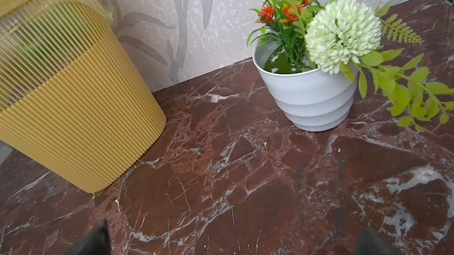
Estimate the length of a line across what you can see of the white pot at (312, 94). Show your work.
Real size ~ 12.8 cm
Edges: (259, 73), (348, 112)
Size in pixels = sqrt((348 - 259)**2 + (112 - 73)**2) = 97 px
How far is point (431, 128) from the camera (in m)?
0.289
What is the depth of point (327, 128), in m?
0.341
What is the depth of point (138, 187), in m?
0.417
